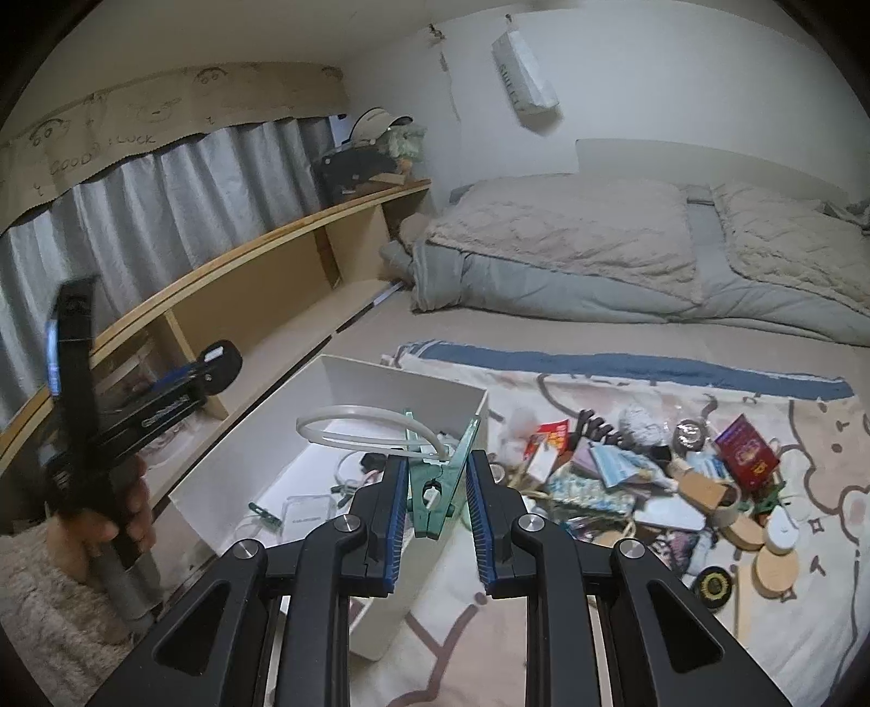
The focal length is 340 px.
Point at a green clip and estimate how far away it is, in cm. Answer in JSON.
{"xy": [427, 475], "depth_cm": 11.5}
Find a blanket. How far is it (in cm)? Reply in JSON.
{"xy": [457, 649], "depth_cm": 23.2}
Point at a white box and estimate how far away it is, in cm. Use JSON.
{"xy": [252, 465], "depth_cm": 38.5}
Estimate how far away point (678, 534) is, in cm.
24.5
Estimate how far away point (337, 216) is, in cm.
78.1
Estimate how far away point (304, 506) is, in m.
0.382
